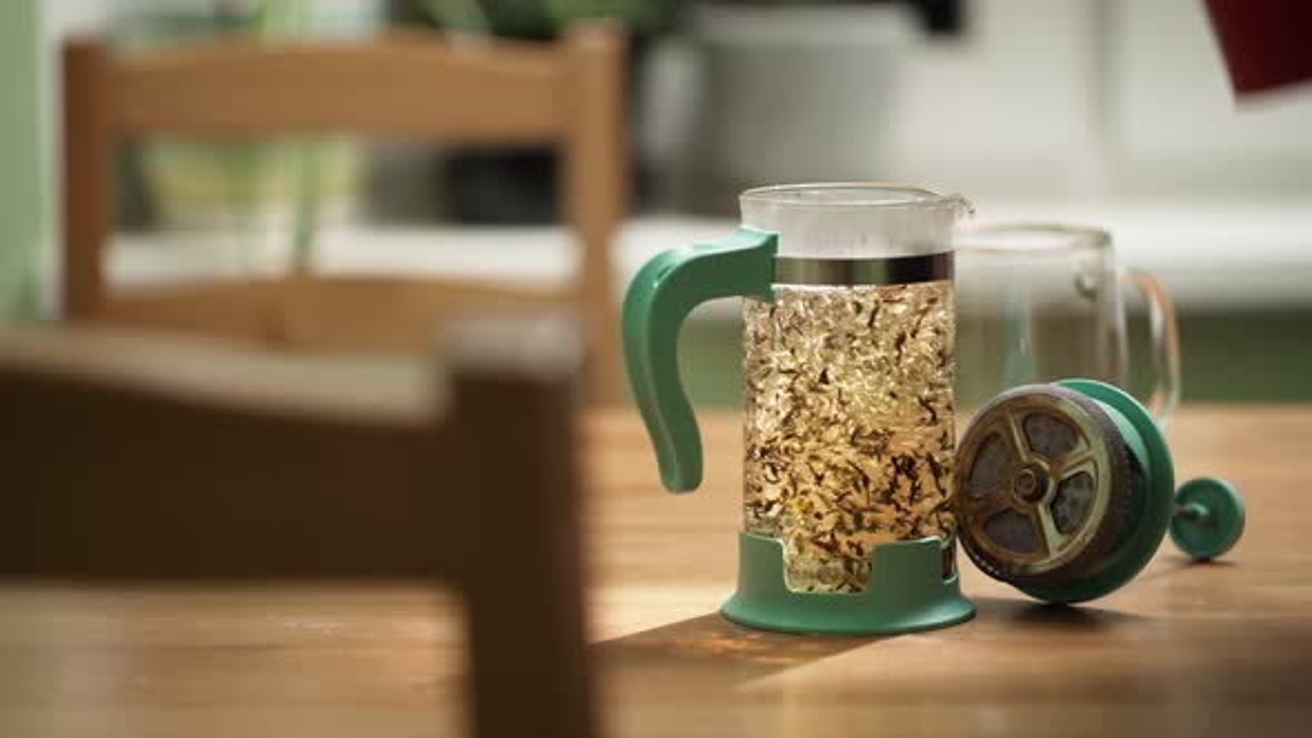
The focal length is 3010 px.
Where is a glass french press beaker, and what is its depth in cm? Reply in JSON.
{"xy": [823, 399], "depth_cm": 114.0}
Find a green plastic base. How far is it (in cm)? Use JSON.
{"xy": [850, 614], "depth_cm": 114.2}
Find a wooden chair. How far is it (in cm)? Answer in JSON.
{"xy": [361, 110], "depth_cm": 191.4}
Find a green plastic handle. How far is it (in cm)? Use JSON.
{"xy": [661, 336], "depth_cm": 113.1}
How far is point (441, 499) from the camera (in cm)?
78.3
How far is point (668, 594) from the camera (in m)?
1.217
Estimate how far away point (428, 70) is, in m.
1.906
